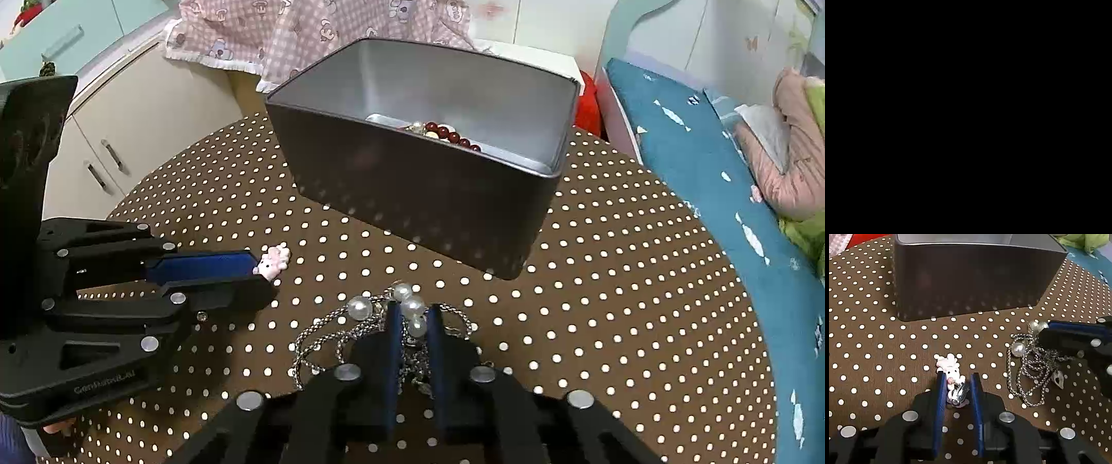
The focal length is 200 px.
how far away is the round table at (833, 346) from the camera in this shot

12.3 centimetres

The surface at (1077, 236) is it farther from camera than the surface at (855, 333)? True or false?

true

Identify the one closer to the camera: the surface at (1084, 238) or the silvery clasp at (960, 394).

the silvery clasp at (960, 394)

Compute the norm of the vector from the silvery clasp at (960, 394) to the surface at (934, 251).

8.9 centimetres

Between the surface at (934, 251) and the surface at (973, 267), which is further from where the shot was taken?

the surface at (973, 267)

